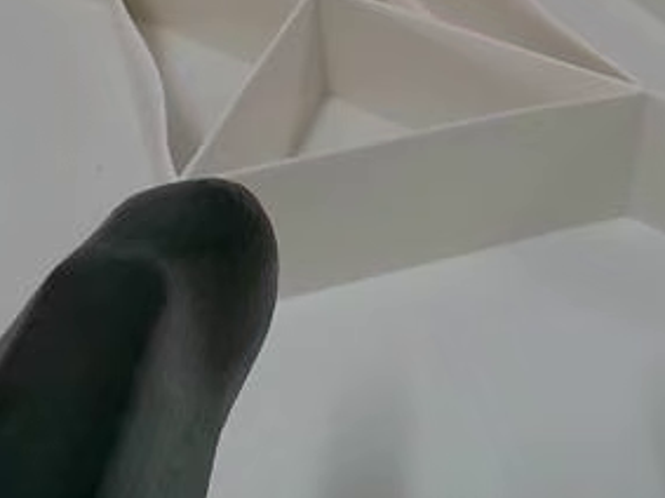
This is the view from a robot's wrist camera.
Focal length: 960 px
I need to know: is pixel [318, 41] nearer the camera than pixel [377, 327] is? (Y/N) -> N
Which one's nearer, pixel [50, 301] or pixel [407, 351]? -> pixel [50, 301]
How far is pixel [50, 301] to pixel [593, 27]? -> around 10.4 inches
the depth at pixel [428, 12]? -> around 12.4 inches
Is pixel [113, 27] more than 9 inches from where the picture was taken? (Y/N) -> Y
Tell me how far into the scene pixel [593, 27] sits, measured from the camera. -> around 11.8 inches
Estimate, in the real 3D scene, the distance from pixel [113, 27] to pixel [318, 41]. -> around 2.8 inches
